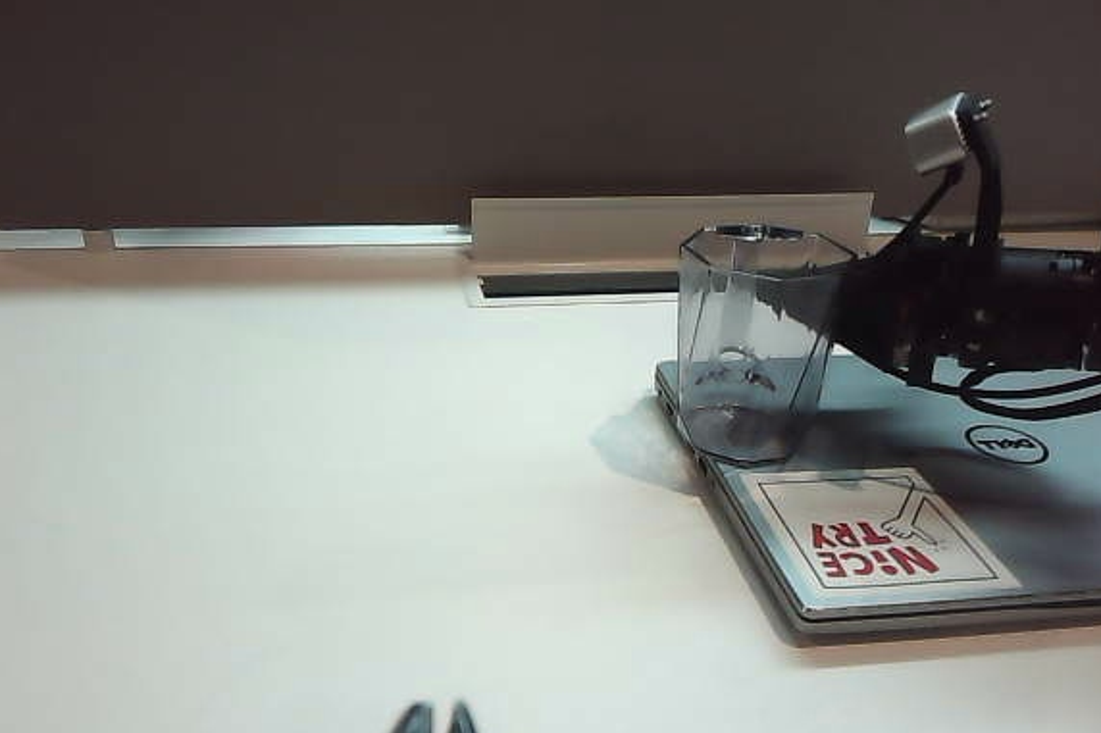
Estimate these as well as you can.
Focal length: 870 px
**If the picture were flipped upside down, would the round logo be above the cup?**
yes

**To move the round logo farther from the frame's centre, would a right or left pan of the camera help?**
left

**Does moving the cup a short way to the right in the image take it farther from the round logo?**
no

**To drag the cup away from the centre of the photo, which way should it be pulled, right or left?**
right

